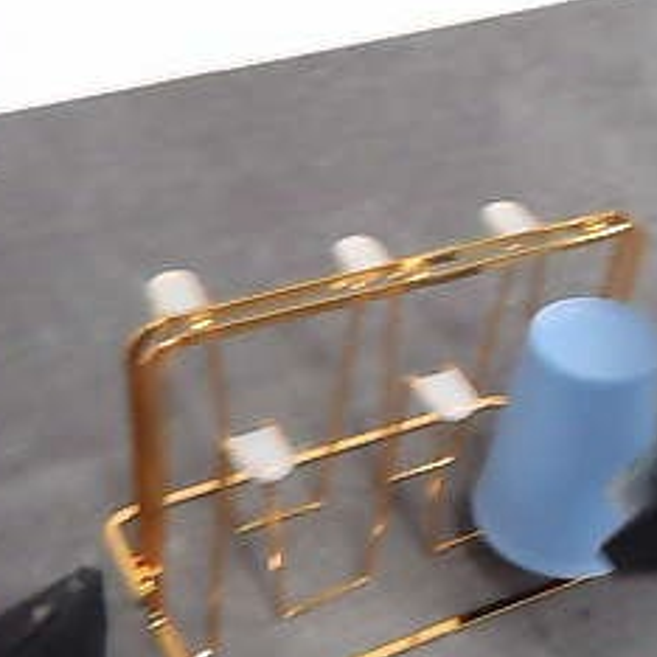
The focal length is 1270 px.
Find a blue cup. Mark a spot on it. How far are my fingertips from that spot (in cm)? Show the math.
Where the fingertips would meet: at (474, 604), depth ≈ 13.3 cm
Blue cup: at (582, 416), depth ≈ 52.8 cm
Ahead = object depth - fingertip depth = 52.8 - 13.3 = 39.5 cm
Right of the fingertips ≈ 4.4 cm
Down from the fingertips ≈ 0.2 cm
Total distance = √(ahead² + right² + down²) = √(39.5² + 4.4² + 0.2²) = 39.7 cm
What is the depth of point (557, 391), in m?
0.526
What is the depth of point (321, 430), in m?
0.678
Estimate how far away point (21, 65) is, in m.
0.843
